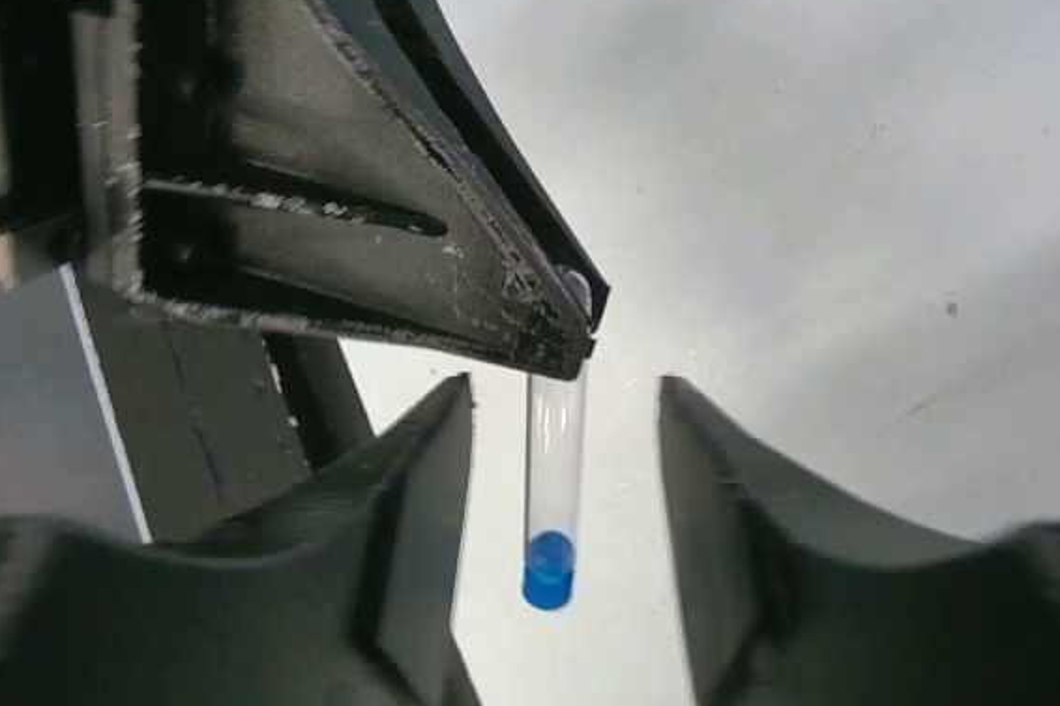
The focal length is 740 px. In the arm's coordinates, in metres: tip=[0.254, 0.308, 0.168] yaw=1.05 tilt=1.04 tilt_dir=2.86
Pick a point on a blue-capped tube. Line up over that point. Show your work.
Blue-capped tube: pixel (555, 585)
Spot straight below the gripper: (715, 387)
Gap right in the image ≈ -0.013 m
Gap up in the image ≈ -0.046 m
Image right, in the arm's axes = (cos(yaw), sin(yaw)) = (cos(1.05), sin(1.05)) = (0.498, 0.867)
Image up, in the arm's axes = (-sin(yaw), cos(yaw)) = (-0.867, 0.498)
Move = gap right * image right + gap up * image up = -0.013 * (0.498, 0.867) + (-0.046) * (-0.867, 0.498) = (0.033, -0.034) m
Goal = tip + move = (0.254, 0.308) + (0.033, -0.034) = (0.287, 0.274) m
Distance to move = sqrt(0.033^2 + (-0.034)^2) = 0.047 m
Already lined up (within 0.02 m)? 0.047 >= 0.02, so no
